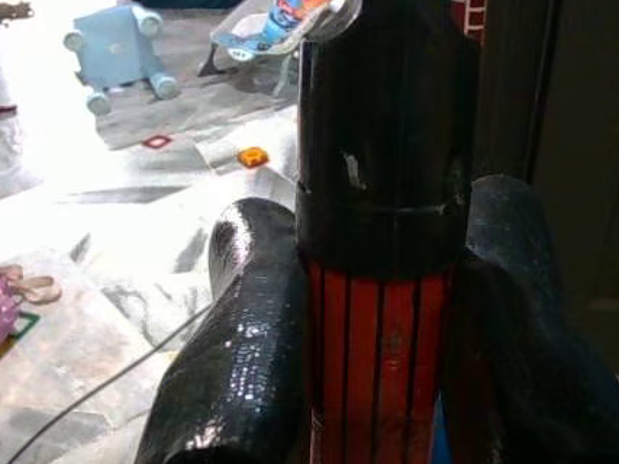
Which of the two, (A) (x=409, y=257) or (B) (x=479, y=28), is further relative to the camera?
(B) (x=479, y=28)

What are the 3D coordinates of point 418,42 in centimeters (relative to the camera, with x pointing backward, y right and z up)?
(-6.3, 1.2, 2.1)

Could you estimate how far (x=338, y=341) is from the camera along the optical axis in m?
0.08

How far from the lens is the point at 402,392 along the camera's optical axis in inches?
3.25

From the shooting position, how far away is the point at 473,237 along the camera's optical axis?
0.264 ft

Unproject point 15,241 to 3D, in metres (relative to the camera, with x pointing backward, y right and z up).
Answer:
(-1.459, -0.718, -0.023)

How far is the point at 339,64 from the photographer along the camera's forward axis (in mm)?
66

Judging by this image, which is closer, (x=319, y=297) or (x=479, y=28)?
(x=319, y=297)

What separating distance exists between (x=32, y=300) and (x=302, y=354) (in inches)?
52.65

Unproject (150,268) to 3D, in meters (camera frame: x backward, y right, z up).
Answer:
(-1.335, -0.357, -0.083)

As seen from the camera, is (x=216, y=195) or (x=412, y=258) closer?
(x=412, y=258)

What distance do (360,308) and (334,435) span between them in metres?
0.03

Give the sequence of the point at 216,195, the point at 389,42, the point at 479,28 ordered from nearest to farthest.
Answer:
the point at 389,42 → the point at 479,28 → the point at 216,195

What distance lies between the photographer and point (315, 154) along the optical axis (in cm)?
7.1

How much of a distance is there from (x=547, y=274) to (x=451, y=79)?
3.0 centimetres

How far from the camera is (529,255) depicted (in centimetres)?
7.8

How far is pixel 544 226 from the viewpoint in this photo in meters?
0.09

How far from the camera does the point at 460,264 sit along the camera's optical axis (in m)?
0.08

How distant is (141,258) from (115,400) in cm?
40.1

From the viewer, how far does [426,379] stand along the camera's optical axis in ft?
0.27

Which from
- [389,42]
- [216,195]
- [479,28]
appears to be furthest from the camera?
[216,195]
